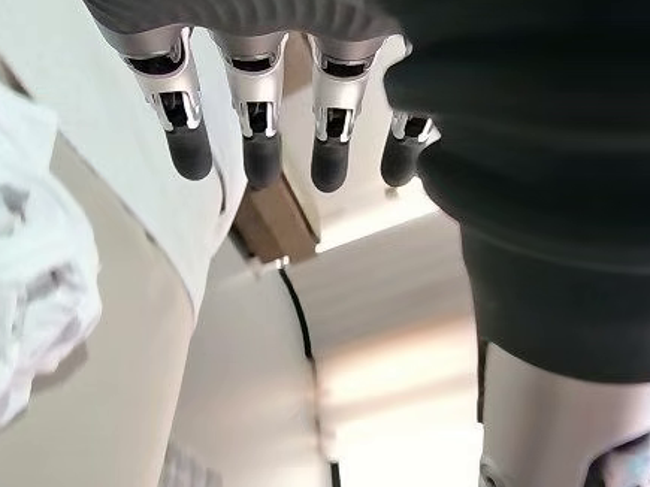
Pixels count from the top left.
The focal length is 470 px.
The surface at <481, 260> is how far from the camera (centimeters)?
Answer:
It's 7.3 centimeters away.
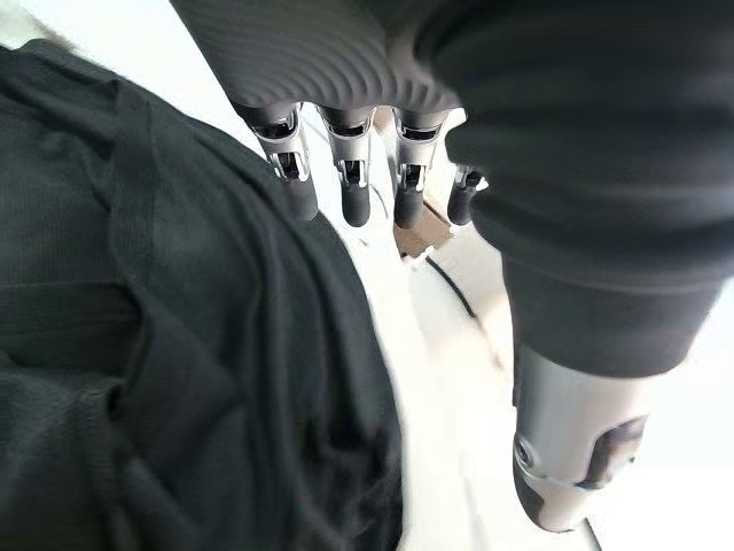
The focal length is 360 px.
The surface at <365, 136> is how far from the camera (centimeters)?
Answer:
It's 14.7 centimeters away.
